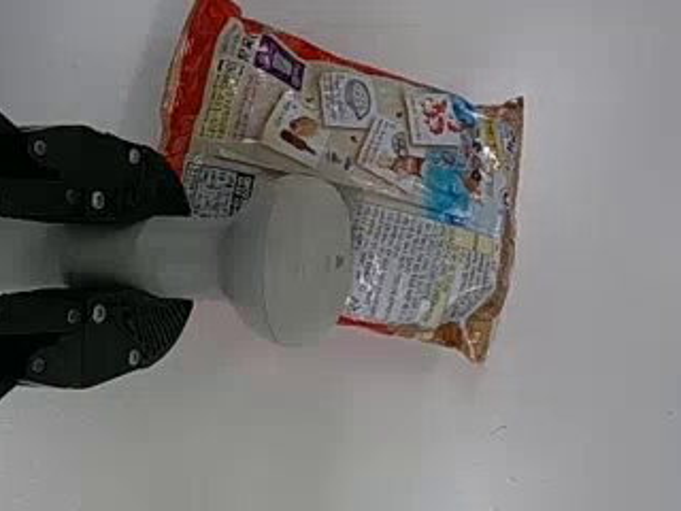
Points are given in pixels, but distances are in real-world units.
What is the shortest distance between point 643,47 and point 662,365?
270 millimetres

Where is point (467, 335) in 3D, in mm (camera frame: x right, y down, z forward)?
(73, 46, 269)

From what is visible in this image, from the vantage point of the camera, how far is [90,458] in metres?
0.227

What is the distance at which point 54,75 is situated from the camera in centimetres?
24.5

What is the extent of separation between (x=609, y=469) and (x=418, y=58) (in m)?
0.321

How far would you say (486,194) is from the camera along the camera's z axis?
0.266 metres

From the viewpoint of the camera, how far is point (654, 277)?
14.42 inches

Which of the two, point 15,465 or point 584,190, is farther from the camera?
point 584,190

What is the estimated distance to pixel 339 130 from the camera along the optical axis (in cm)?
24.7

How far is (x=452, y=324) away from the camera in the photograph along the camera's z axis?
26.6 cm

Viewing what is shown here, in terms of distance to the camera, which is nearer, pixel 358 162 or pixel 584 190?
pixel 358 162

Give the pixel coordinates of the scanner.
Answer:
(292, 260)

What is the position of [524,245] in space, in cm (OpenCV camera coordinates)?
(13.1, -0.7, 33.1)

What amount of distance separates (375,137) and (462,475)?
215mm

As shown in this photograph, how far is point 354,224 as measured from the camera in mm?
241

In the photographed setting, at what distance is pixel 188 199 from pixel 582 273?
0.284 meters

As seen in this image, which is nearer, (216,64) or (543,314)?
(216,64)

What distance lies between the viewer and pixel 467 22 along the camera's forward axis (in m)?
0.344
